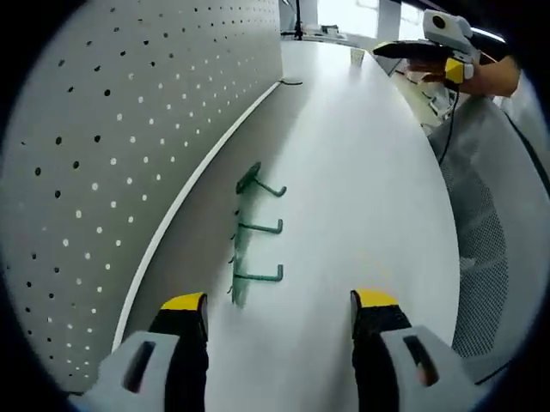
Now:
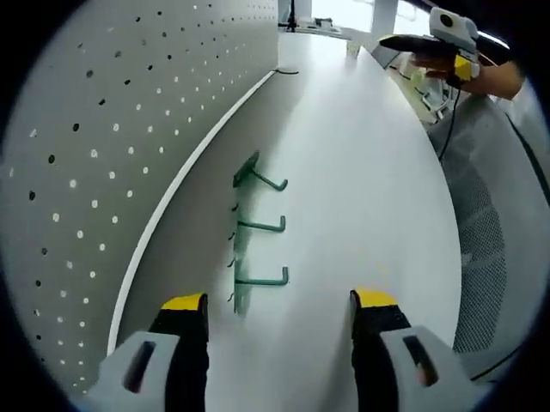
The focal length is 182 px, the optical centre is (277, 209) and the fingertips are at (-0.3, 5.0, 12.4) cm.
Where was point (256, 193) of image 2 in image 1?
[257, 199]
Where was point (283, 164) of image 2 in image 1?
[284, 172]
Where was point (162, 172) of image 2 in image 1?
[173, 181]
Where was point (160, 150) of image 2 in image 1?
[171, 159]
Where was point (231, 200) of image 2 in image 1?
[234, 205]
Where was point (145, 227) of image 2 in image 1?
[155, 231]
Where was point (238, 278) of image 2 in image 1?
[237, 273]
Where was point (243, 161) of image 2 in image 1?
[246, 170]
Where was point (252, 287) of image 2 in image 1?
[250, 282]
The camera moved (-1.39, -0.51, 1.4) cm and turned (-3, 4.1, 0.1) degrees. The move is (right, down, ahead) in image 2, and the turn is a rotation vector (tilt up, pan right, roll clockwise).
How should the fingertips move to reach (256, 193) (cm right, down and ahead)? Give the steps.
Same point in image 1: (257, 199)
Lens distortion: small
Corrected for the turn = (257, 199) rotated by (3, -4.1, -0.1) degrees = (244, 189)
Shift in x = 244 − 256 = -12 px
Pixels from centre = 244 − 277 = -33 px
Depth = (focal length × move right − pixels from centre × move ahead) / shift = (182 × (-1.39) − (-33) × 1.4) / (-12) = (-252.98 − (-46.2)) / (-12) = -206.78 / (-12) = 17.2 cm
Right of the camera = (x − centre x) × depth / focal length = (256 − 277) × 17.2 / 182 = -2.0 cm
Down from the camera = (y − centre y) × depth / focal length = (193 − 209) × 17.2 / 182 = -1.5 cm
Offset = (right, down, depth) − fingertips = (-2.0, -1.5, 17.2) − (-0.3, 5.0, 12.4) = (-1.7, -6.5, 4.8) cm
Between the fingers? no
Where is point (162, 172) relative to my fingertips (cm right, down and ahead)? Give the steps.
Same point in image 1: (173, 181)
Lens distortion: too large to triangulate
Depth by eye ≈ 15.2 cm
Right of the camera ≈ -11.4 cm
Down from the camera ≈ -3.6 cm
Offset = (right, down, depth) − fingertips = (-11.4, -3.6, 15.2) − (-0.3, 5.0, 12.4) = (-11.1, -8.6, 2.8) cm
Between the fingers? no
